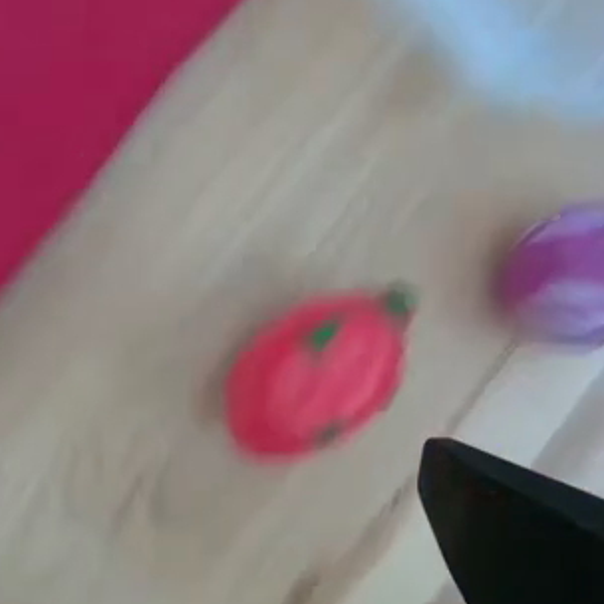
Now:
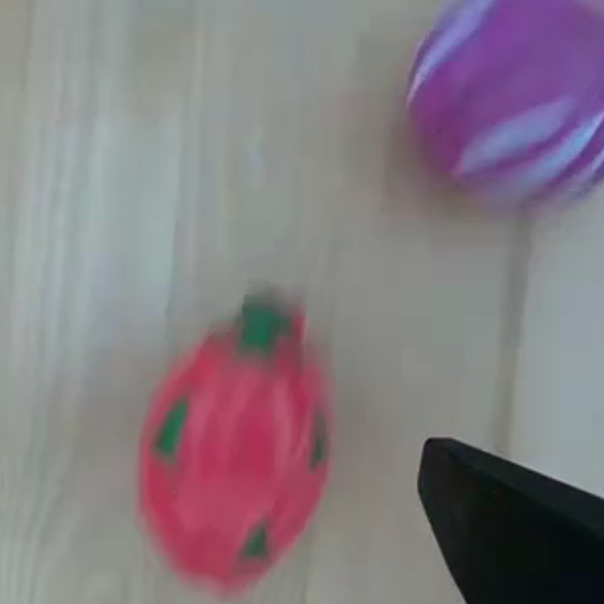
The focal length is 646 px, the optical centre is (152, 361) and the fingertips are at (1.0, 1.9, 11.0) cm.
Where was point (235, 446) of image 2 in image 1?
[348, 370]
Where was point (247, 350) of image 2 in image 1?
[389, 314]
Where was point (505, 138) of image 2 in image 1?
[573, 297]
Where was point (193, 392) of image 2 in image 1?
[340, 322]
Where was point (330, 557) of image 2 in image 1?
[303, 473]
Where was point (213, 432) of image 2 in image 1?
[338, 353]
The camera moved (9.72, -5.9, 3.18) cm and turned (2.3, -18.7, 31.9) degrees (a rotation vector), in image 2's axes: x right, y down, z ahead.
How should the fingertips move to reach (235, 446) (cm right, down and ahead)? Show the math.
Match in image 1: (348, 370)
Lens distortion: small
Corrected for the turn = (348, 370) rotated by (-2.3, 18.7, -31.9) degrees = (577, 212)
Shift in x = 577 − 235 = 342 px
Pixels from centre = 577 − 152 = 425 px
Depth = (focal length × move right − pixels from centre × move ahead) ÷ shift = (646 × 9.72 − 425 × 3.18) ÷ 342 = (6279.12 − 1351.5) ÷ 342 = 4927.62 ÷ 342 = 14.4 cm
Right of the camera = (x − centre x) × depth ÷ focal length = (235 − 152) × 14.4 ÷ 646 = 1.9 cm
Down from the camera = (y − centre y) × depth ÷ focal length = (446 − 361) × 14.4 ÷ 646 = 1.9 cm
From the fingertips = (right, down, depth) − fingertips = (1.9, 1.9, 14.4) − (1.0, 1.9, 11.0) = (0.9, 0.0, 3.4) cm
Would the fingertips close on that exact spot? no
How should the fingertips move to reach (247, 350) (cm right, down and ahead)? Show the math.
Match in image 1: (389, 314)
Lens distortion: small
Corrected for the turn = (389, 314) rotated by (-2.3, 18.7, -31.9) degrees = (586, 129)
Shift in x = 586 − 247 = 339 px
Pixels from centre = 586 − 152 = 434 px
Depth = (focal length × move right − pixels from centre × move ahead) ÷ shift = (646 × 9.72 − 434 × 3.18) ÷ 339 = (6279.12 − 1380.12) ÷ 339 = 4899 ÷ 339 = 14.5 cm
Right of the camera = (x − centre x) × depth ÷ focal length = (247 − 152) × 14.5 ÷ 646 = 2.1 cm
Down from the camera = (y − centre y) × depth ÷ focal length = (350 − 361) × 14.5 ÷ 646 = -0.2 cm
From the fingertips = (right, down, depth) − fingertips = (2.1, -0.2, 14.5) − (1.0, 1.9, 11.0) = (1.1, -2.1, 3.5) cm
Would the fingertips close on that exact spot? no
